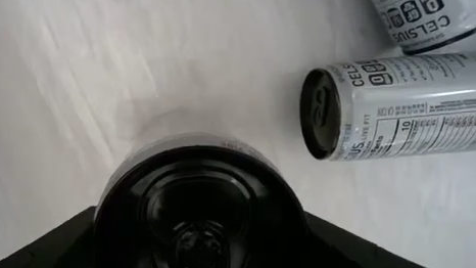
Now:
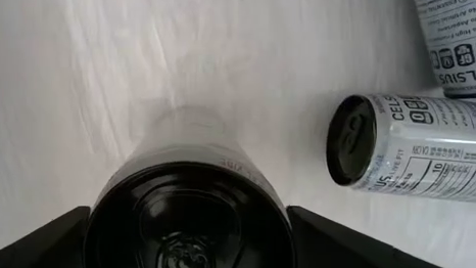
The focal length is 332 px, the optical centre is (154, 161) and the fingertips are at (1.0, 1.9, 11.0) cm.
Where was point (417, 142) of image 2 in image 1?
[381, 104]
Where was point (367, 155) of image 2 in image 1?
[336, 126]
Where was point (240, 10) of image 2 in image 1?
[191, 9]
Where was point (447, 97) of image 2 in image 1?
[405, 54]
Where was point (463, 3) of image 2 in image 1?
out of view
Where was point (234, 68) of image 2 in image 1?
[197, 65]
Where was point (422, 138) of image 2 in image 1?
[385, 99]
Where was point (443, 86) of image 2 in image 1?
[399, 44]
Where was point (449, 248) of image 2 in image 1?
[441, 201]
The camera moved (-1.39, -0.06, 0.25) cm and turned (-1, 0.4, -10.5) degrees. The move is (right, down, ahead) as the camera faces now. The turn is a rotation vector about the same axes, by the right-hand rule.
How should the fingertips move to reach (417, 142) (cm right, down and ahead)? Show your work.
In image 1: (381, 104)
Lens distortion: small
Corrected for the turn = (381, 104) rotated by (1, -0.4, 10.5) degrees = (385, 140)
Shift in x = 385 - 417 = -32 px
Pixels from centre = 385 - 154 = 231 px
Depth = (focal length * move right - pixels from centre * move ahead) / shift = (332 * (-1.39) - 231 * 0.25) / (-32) = (-461.48 - 57.75) / (-32) = -519.23 / (-32) = 16.2 cm
Right of the camera ≈ 13.0 cm
Down from the camera ≈ -0.9 cm
From the fingertips = (right, down, depth) - fingertips = (13.0, -0.9, 16.2) - (1.0, 1.9, 11.0) = (12.0, -2.8, 5.2) cm
Between the fingers? no
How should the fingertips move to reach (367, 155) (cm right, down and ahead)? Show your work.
In image 1: (336, 126)
Lens distortion: small
Corrected for the turn = (336, 126) rotated by (1, -0.4, 10.5) degrees = (337, 154)
Shift in x = 337 - 367 = -30 px
Pixels from centre = 337 - 154 = 183 px
Depth = (focal length * move right - pixels from centre * move ahead) / shift = (332 * (-1.39) - 183 * 0.25) / (-30) = (-461.48 - 45.75) / (-30) = -507.23 / (-30) = 16.9 cm
Right of the camera ≈ 11.0 cm
Down from the camera ≈ -0.3 cm
From the fingertips = (right, down, depth) - fingertips = (11.0, -0.3, 16.9) - (1.0, 1.9, 11.0) = (10.0, -2.2, 5.9) cm
Between the fingers? no
